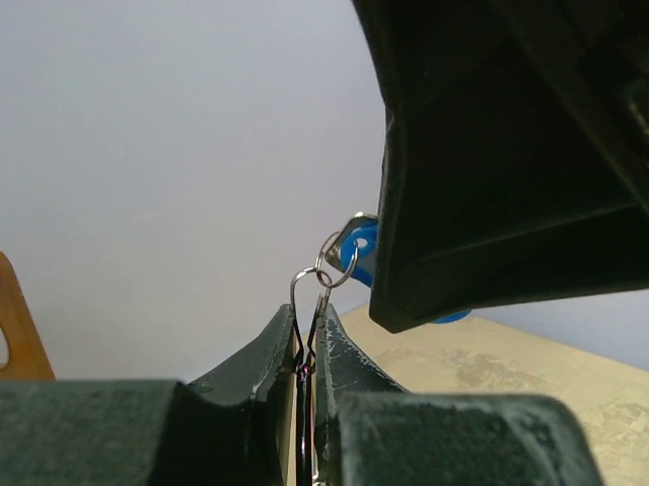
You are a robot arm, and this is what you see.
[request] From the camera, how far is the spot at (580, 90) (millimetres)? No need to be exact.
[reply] 52mm
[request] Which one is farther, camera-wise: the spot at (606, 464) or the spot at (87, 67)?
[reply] the spot at (87, 67)
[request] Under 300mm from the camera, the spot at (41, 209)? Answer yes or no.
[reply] no
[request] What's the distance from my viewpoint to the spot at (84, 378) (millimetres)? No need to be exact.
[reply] 565mm
